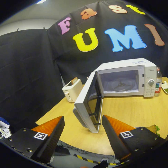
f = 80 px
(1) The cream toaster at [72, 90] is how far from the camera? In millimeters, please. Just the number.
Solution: 595
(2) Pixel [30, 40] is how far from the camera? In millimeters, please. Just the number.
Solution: 683
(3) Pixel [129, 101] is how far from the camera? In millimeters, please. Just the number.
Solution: 417
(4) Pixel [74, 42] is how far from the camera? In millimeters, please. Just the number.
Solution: 804
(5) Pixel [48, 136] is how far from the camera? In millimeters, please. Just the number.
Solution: 65
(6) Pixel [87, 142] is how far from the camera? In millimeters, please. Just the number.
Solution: 248
